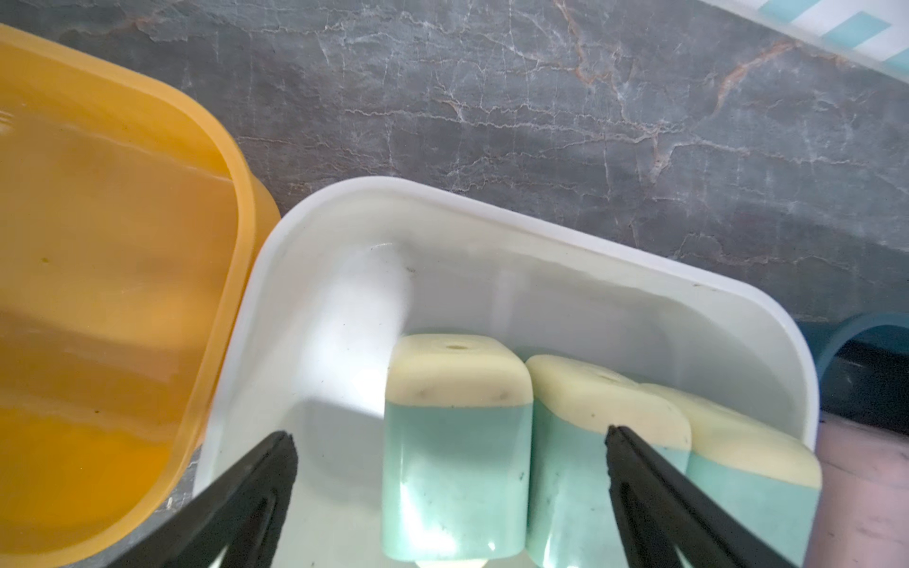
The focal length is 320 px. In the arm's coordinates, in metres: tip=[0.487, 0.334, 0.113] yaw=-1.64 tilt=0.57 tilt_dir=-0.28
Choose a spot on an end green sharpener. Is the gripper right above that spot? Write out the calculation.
End green sharpener: pixel (457, 462)
Where the gripper would land: (445, 440)
Error right in the image: about 0.005 m
Error up in the image: about -0.009 m
Image right, in the arm's axes = (cos(yaw), sin(yaw)) = (cos(-1.64), sin(-1.64)) = (-0.069, -0.998)
Image up, in the arm's axes = (-sin(yaw), cos(yaw)) = (0.998, -0.069)
Move = error right * image right + error up * image up = 0.005 * (-0.069, -0.998) + (-0.009) * (0.998, -0.069) = (-0.009, -0.004) m
Target = tip + move = (0.487, 0.334) + (-0.009, -0.004) = (0.478, 0.330) m
Distance to move = sqrt((-0.009)^2 + (-0.004)^2) = 0.010 m
Lined up (within 0.02 m)? 0.010 < 0.02, so yes
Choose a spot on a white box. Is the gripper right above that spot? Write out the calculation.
White box: pixel (442, 196)
Where the gripper would land: (445, 440)
Error right in the image: about 0.000 m
Error up in the image: about 0.083 m
Image right, in the arm's axes = (cos(yaw), sin(yaw)) = (cos(-1.64), sin(-1.64)) = (-0.069, -0.998)
Image up, in the arm's axes = (-sin(yaw), cos(yaw)) = (0.998, -0.069)
Move = error right * image right + error up * image up = 0.000 * (-0.069, -0.998) + 0.083 * (0.998, -0.069) = (0.083, -0.006) m
Target = tip + move = (0.487, 0.334) + (0.083, -0.006) = (0.570, 0.328) m
Distance to move = sqrt(0.083^2 + (-0.006)^2) = 0.083 m
Lined up (within 0.02 m)? 0.083 >= 0.02, so no
